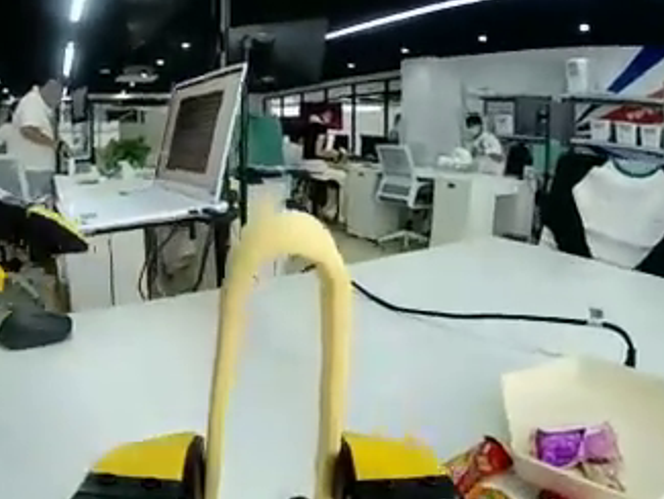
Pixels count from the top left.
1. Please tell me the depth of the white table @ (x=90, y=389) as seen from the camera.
Somewhere near 13.5 inches.
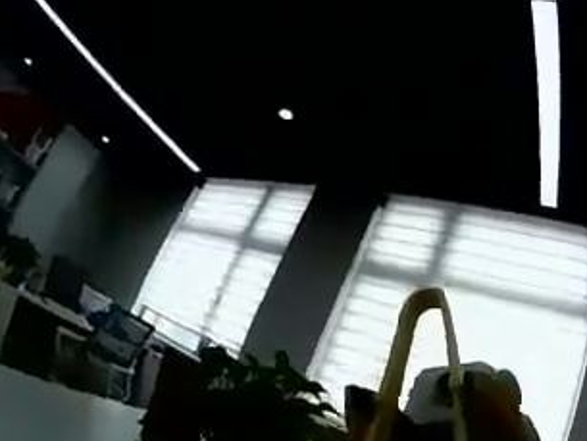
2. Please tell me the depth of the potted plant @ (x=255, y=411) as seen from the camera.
Somewhere near 33.5 inches.
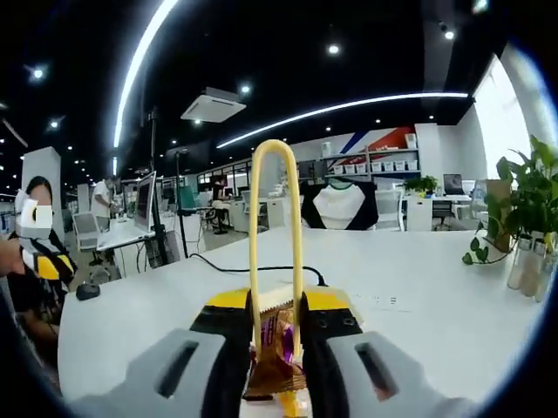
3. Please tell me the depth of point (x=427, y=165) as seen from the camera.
Somewhere near 124.7 inches.
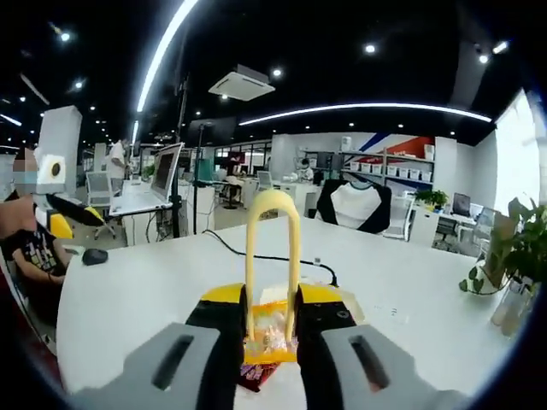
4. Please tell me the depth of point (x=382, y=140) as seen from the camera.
Somewhere near 162.5 inches.
